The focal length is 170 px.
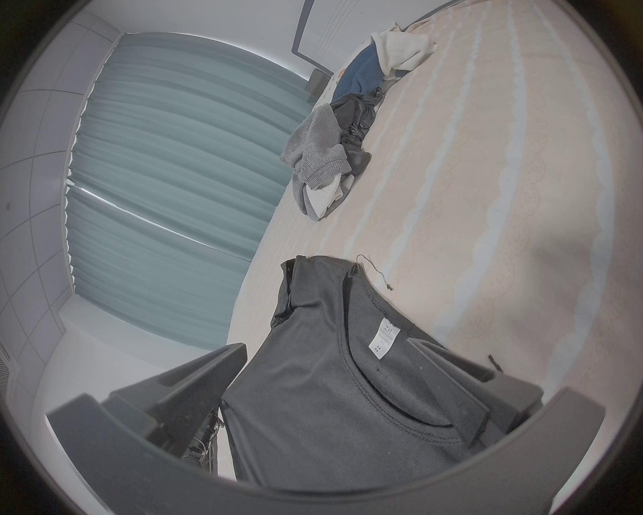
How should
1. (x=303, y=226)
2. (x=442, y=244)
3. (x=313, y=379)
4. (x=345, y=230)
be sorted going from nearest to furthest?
(x=442, y=244) → (x=313, y=379) → (x=345, y=230) → (x=303, y=226)

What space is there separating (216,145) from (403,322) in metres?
1.691

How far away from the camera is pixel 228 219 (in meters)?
1.456

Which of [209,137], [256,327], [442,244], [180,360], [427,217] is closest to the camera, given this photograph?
[442,244]

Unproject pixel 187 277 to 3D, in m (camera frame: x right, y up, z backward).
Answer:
(-1.454, -0.217, -1.603)

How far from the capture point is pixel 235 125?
1128 mm

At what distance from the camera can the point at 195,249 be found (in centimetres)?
149.4

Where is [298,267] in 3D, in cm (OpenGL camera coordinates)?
(-3.8, -1.6, -28.7)

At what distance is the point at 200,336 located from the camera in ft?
6.619

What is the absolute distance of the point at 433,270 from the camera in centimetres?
12.3

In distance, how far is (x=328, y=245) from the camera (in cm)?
29.0

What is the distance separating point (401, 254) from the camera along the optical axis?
15.7 centimetres

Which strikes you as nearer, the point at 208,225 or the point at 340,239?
the point at 340,239

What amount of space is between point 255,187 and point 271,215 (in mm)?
284

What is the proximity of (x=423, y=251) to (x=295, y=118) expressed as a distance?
5.518ft

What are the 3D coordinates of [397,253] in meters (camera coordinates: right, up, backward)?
(0.075, 0.004, -0.162)

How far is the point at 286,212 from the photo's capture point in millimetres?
776

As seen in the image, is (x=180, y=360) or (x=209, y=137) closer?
(x=209, y=137)

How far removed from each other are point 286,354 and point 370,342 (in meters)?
0.160

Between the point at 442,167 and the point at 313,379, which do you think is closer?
the point at 442,167

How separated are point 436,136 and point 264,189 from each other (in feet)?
4.926

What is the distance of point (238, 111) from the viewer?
3.550ft

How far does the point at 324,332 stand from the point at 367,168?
10.29 inches
